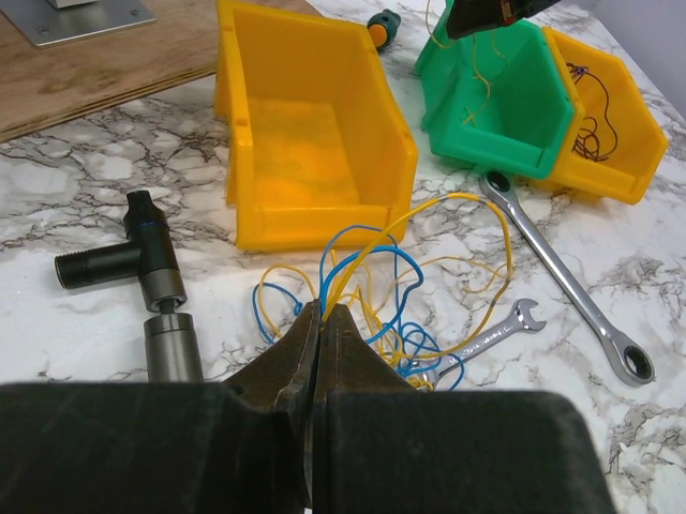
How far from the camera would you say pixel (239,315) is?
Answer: ~0.270 m.
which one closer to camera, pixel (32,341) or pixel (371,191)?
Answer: Pixel (32,341).
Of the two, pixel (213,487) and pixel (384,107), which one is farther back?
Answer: Pixel (384,107).
